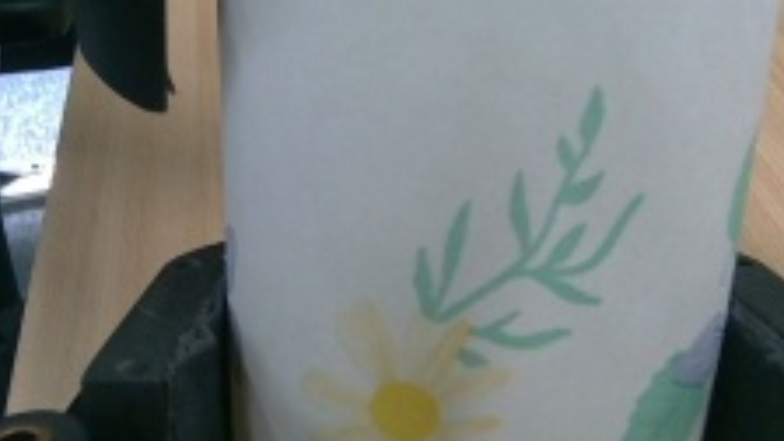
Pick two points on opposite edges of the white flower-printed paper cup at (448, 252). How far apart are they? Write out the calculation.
True size ≈ 5.0 cm
Endpoints: (229, 252), (733, 252)
Apparent size = 733 − 229 = 504 px
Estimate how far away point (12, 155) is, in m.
1.355
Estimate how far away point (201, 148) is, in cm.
32.1
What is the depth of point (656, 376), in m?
0.072
